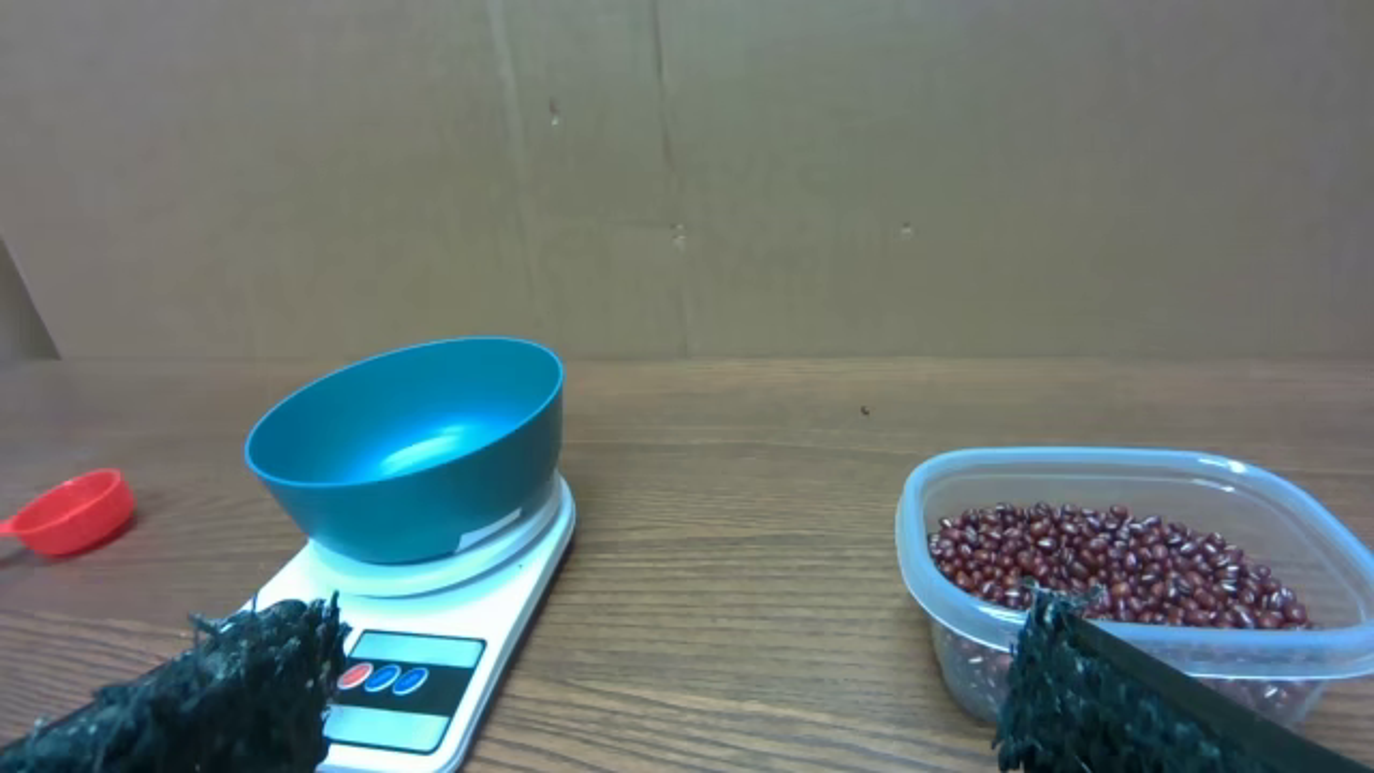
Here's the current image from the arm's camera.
**Question:** Is the breadth of the blue bowl at column 402, row 451 smaller than 6 centimetres? True or false?
**Answer:** False.

